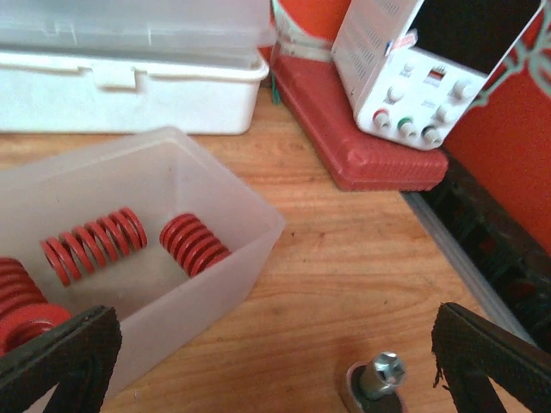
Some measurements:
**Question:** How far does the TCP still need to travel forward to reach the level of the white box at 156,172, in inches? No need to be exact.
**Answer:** Around 6 in to go.

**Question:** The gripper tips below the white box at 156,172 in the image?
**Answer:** Yes.

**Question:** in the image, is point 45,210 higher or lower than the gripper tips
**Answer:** In the image, point 45,210 appears higher than the gripper tips.

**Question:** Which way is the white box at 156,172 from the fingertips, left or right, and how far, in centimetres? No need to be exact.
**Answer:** 8 cm left.

